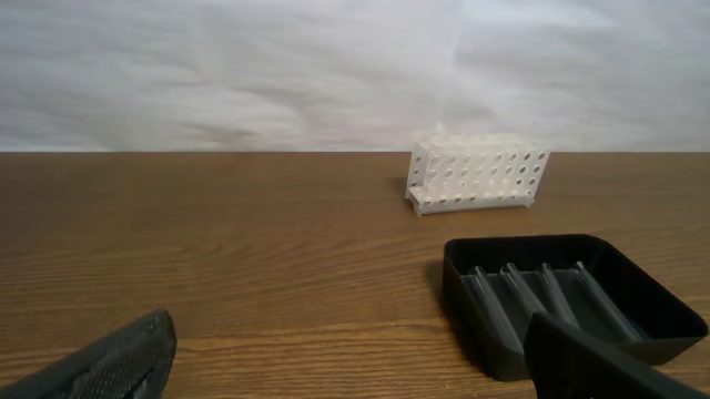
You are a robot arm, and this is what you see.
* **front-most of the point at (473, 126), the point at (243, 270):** point at (243, 270)
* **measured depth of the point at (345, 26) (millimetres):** 544
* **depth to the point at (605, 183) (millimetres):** 603
